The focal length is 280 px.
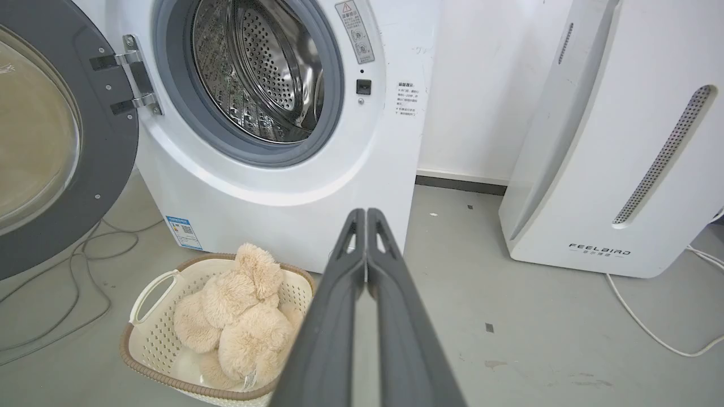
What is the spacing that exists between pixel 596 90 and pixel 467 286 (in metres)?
0.494

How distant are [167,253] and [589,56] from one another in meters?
1.080

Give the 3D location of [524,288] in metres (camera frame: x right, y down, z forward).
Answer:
(0.419, 0.225, 0.693)

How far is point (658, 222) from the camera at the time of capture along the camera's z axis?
1.883ft

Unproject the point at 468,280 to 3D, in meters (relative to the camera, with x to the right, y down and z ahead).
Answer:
(0.282, 0.210, 0.717)

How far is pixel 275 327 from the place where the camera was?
1.616 ft

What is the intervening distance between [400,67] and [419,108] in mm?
62

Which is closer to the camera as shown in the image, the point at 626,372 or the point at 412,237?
the point at 626,372

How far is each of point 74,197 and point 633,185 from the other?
1032 mm

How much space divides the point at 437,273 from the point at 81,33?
2.744 ft

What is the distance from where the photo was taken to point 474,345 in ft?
1.895

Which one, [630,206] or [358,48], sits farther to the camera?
[630,206]

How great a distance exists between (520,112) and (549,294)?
0.524 metres

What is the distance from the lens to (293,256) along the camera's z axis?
66.5 centimetres

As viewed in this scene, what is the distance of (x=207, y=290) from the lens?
50.2cm

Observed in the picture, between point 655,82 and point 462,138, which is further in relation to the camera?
point 462,138

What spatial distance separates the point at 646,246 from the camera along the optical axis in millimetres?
623

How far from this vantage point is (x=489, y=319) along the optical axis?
2.054 ft

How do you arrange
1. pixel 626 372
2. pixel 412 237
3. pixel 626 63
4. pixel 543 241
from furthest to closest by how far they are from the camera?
pixel 412 237 > pixel 543 241 > pixel 626 372 > pixel 626 63

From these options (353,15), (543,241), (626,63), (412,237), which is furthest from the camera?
(412,237)

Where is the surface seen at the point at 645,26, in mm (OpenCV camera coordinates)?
(439, -265, 397)

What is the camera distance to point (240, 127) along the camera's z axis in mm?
611

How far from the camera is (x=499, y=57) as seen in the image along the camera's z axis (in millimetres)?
758
